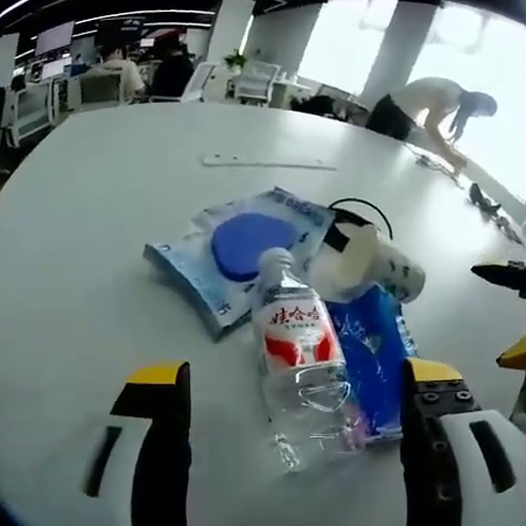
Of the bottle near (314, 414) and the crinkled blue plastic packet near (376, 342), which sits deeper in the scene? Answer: crinkled blue plastic packet
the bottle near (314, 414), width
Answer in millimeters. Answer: 50
